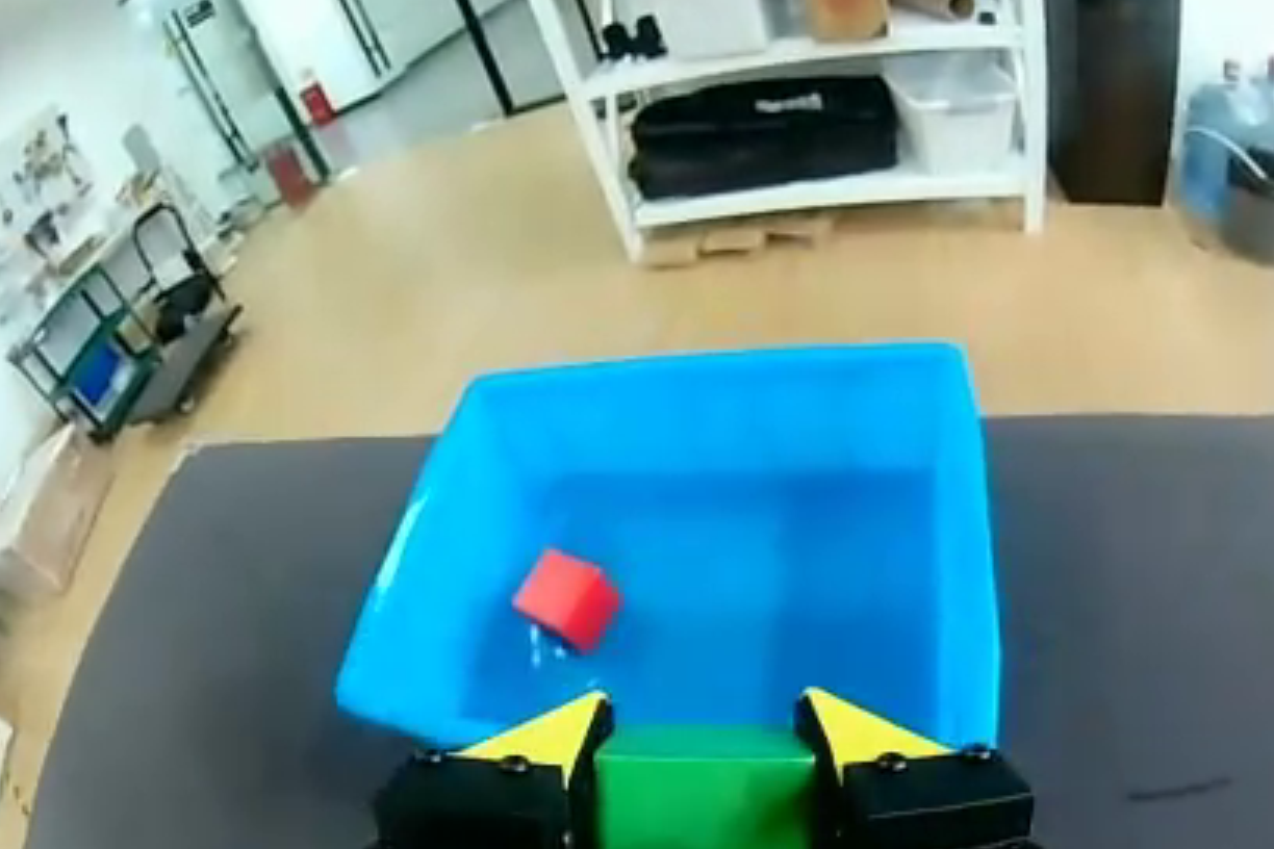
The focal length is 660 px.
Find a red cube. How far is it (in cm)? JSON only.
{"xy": [566, 597], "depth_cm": 26.1}
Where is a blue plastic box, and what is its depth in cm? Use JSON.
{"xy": [672, 379], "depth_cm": 27.7}
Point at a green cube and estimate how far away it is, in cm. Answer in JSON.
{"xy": [704, 838], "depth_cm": 8.7}
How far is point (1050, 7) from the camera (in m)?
1.264
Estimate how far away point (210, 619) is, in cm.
34.7
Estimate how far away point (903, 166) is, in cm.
153.8
